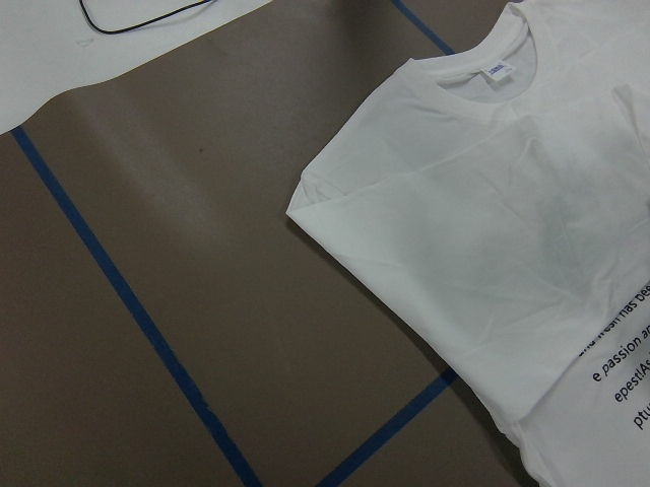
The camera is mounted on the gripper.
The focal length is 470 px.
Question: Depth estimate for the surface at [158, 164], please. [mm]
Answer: Maybe 419 millimetres.

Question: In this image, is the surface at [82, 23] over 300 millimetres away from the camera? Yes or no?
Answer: yes

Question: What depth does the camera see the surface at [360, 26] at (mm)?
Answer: That's 504 millimetres.

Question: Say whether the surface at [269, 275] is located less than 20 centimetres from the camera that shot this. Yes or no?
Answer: no

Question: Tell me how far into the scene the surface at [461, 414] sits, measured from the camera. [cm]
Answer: It's 35.6 centimetres away.

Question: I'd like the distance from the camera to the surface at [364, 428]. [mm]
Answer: The depth is 346 millimetres.

